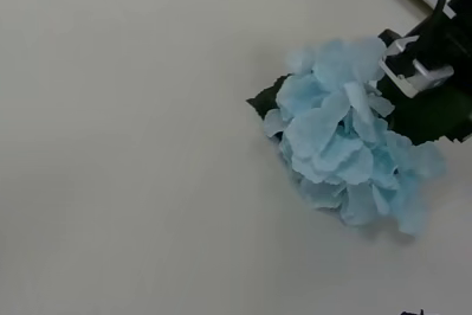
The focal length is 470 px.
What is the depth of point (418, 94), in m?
0.362
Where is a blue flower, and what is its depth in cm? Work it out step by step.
Position in the image: (330, 126)
Opposite edges: (305, 49), (389, 215)
Size in the image = √((389 − 305)² + (215 − 49)²) = 186 px
Actual size ≈ 16.5 cm
Depth = focal length × actual size ÷ size in the image = 470 × 16.5 ÷ 186 = 41.7 cm
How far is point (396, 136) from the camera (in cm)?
38.0
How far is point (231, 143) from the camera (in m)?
0.405
